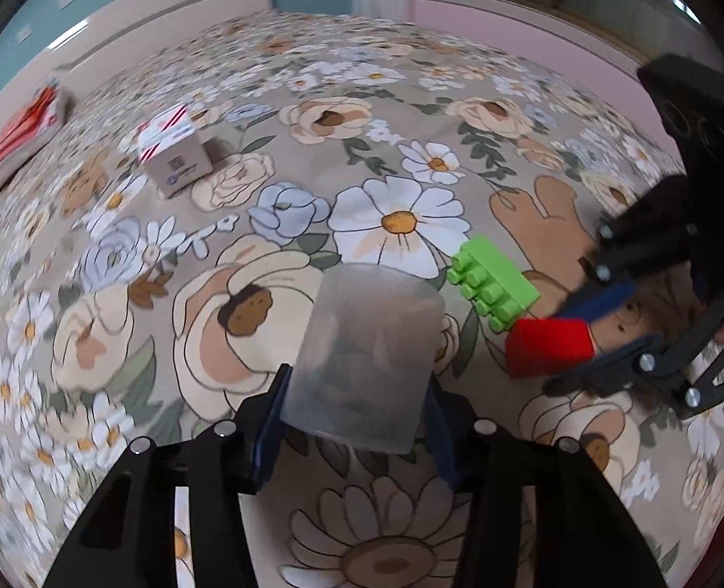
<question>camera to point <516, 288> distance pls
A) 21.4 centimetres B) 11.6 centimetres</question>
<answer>B)</answer>
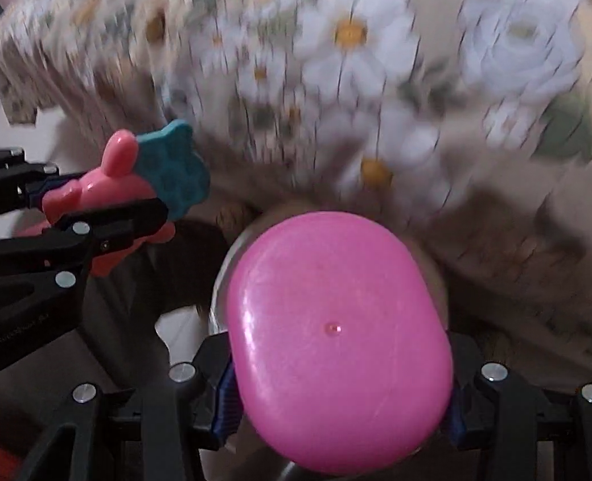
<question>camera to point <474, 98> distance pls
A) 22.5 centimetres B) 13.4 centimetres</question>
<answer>B)</answer>
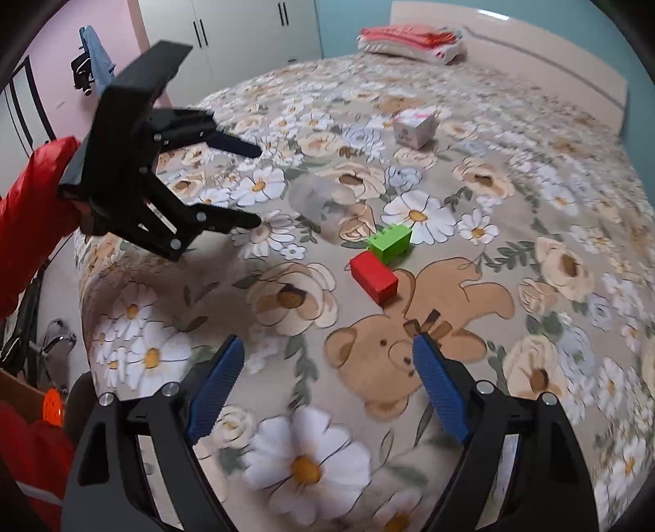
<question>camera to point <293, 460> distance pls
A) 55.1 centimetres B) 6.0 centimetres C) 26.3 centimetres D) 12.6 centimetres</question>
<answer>D)</answer>
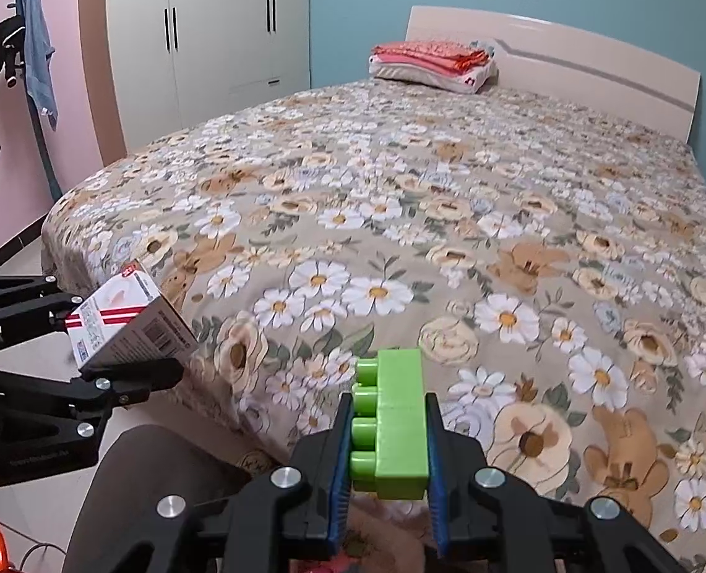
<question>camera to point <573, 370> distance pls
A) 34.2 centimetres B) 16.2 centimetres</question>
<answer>A)</answer>
